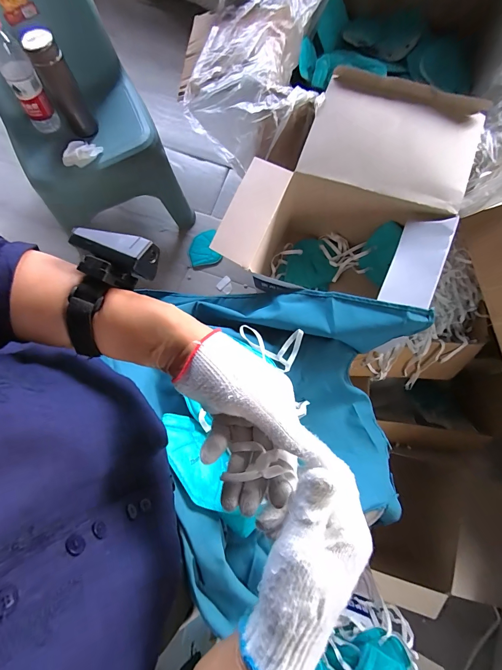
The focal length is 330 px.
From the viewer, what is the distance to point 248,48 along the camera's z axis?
0.56m

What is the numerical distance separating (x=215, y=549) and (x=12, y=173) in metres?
1.32

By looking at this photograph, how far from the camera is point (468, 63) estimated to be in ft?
2.61

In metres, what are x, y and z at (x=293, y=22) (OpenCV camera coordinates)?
(0.075, -0.548, 0.572)

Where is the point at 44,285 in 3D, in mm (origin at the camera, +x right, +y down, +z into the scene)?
(-166, -40, 262)

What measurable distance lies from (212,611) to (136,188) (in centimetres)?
88.0

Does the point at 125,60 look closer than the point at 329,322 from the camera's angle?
No

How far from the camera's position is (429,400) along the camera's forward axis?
853mm

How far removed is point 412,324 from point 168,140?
106.3 centimetres

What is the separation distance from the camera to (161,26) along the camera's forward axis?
116.5 centimetres

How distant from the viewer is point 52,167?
2.490 feet

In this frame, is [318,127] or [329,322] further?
[318,127]

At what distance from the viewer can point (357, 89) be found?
52.5 centimetres

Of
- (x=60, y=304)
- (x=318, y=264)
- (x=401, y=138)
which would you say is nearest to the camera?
(x=60, y=304)

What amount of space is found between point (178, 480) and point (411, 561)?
0.69m

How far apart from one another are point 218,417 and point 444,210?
0.46m

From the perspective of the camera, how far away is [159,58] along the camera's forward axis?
1.13 meters

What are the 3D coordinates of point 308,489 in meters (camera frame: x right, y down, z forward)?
(0.041, 0.108, 0.228)

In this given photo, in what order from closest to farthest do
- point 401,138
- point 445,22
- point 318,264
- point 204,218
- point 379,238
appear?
point 401,138
point 379,238
point 318,264
point 445,22
point 204,218

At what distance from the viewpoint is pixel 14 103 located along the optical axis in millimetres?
741

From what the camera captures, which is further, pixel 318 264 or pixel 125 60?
pixel 125 60

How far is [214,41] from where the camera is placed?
59.5 cm

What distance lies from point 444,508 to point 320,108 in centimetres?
91.2
